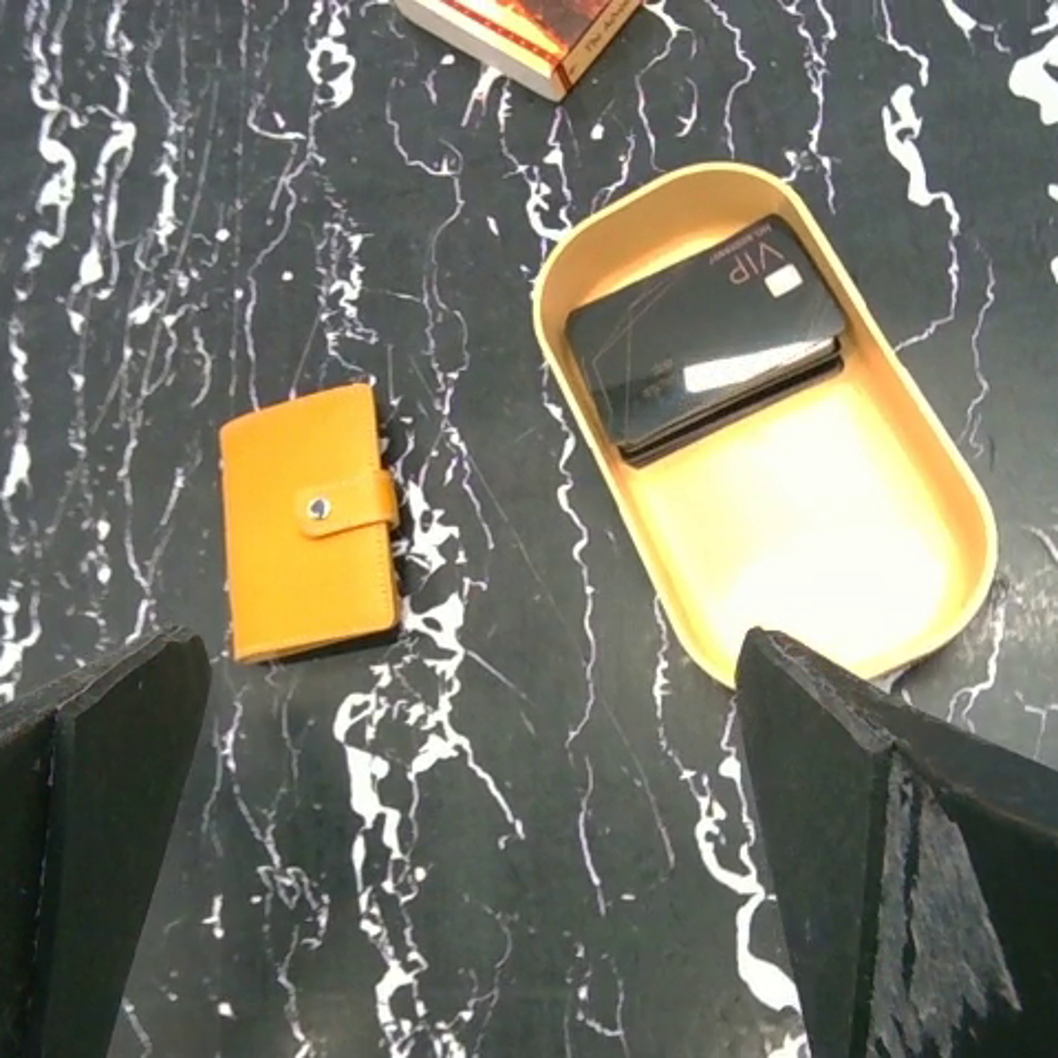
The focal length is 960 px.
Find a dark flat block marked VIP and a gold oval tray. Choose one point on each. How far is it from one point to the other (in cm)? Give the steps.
Dark flat block marked VIP: pixel (708, 336), depth ~ 34.4 cm
Gold oval tray: pixel (814, 497), depth ~ 34.0 cm
Offset in the image plane ~ 6.9 cm
Depth offset = 34.4 - 34.0 = 0.4 cm
Total distance = sqrt(offset in the image plane**2 + depth offset**2) = sqrt(6.9**2 + 0.4**2) = 6.9 cm
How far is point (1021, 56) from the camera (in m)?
0.36
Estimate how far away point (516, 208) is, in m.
0.41
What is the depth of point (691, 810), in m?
0.33
